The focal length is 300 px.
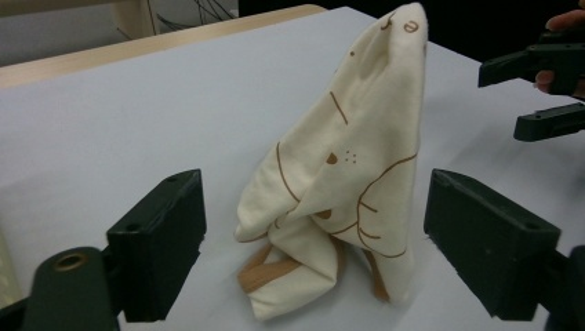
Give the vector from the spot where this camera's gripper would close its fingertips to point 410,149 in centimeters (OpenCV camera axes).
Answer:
(5.1, -1.6, 3.8)

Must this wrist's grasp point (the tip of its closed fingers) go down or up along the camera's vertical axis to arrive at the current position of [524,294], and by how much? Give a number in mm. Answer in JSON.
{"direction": "down", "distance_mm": 21}

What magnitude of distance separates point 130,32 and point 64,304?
2177mm

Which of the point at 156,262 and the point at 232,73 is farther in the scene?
the point at 232,73

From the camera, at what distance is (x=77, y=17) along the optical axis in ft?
6.669

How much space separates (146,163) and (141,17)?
168.6 cm

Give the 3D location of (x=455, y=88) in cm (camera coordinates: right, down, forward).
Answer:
(23.2, -10.9, 42.2)

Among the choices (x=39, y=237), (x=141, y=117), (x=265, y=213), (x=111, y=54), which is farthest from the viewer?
(x=111, y=54)

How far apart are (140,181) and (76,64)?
278 mm

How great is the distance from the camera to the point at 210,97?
34.6 cm

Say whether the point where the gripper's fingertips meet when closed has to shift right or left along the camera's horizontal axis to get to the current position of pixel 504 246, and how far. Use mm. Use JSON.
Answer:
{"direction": "right", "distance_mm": 39}

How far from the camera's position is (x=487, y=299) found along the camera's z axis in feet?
0.236

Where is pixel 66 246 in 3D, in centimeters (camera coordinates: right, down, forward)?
(-15.5, 5.5, 20.4)

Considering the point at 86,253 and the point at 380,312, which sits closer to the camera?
the point at 86,253

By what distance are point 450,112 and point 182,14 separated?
2244mm

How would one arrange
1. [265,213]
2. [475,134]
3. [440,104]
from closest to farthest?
[265,213] → [475,134] → [440,104]

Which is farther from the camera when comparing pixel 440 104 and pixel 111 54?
pixel 111 54

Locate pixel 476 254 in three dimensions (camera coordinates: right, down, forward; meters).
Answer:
(0.047, 0.023, 0.076)

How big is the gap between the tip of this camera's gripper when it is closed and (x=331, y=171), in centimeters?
5.3

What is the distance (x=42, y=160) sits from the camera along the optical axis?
255 mm

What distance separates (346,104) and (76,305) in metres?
0.154

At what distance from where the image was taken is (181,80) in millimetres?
364

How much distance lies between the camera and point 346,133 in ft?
0.526

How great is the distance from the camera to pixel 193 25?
6.604 feet

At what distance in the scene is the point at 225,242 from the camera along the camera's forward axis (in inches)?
8.63

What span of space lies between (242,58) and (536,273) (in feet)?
1.361

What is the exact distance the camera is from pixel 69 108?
307mm
